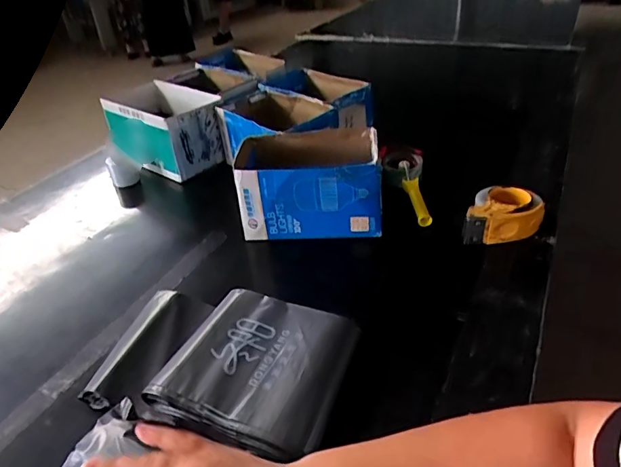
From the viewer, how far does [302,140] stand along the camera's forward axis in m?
0.96

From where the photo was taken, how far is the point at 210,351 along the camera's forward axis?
651 mm

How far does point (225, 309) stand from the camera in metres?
0.72

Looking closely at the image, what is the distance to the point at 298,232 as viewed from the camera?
2.967 feet

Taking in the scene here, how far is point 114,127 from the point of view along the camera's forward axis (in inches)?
47.02

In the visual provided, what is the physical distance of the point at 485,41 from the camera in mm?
2021

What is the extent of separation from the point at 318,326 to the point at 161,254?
371 millimetres

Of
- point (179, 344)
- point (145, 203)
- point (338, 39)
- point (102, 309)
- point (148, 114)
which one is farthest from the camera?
point (338, 39)

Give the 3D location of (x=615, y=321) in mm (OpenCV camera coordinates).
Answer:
(1046, 301, 1635)

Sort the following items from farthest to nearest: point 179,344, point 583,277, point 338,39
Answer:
point 338,39 > point 583,277 > point 179,344

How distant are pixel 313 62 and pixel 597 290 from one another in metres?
1.83

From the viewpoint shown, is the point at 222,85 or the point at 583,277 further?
the point at 583,277

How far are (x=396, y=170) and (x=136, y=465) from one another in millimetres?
808

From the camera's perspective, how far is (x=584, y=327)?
1618mm

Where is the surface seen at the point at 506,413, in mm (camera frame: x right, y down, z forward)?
(152, 139, 369)

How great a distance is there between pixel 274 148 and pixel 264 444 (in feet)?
1.92

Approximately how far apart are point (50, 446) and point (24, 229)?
0.57m

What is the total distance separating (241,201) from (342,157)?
23.9 cm

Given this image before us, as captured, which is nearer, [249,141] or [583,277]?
[249,141]

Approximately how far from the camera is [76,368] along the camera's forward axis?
696 millimetres

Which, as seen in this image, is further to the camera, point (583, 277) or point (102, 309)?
point (583, 277)

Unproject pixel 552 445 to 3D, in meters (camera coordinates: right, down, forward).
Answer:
(0.168, 0.147, 0.331)

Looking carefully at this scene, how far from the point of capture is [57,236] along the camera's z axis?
0.97 meters
